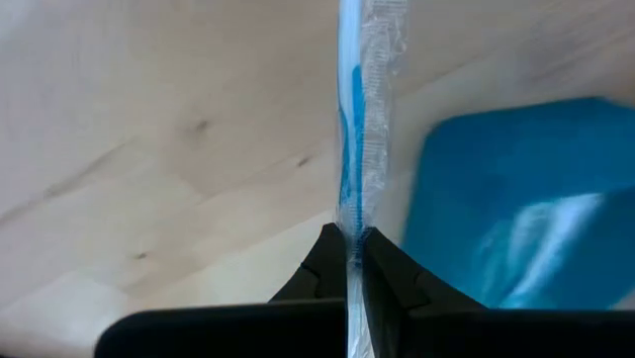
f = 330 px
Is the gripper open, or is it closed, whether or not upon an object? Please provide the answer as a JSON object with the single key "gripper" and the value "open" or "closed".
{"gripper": "closed"}
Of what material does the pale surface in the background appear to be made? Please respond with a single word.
Wood
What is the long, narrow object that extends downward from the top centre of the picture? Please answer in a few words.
A blue-and-white toothbrush in clear wrapping
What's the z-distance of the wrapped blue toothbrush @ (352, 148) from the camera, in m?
Along the camera's viewing axis, the wrapped blue toothbrush @ (352, 148) is 0.100 meters out.
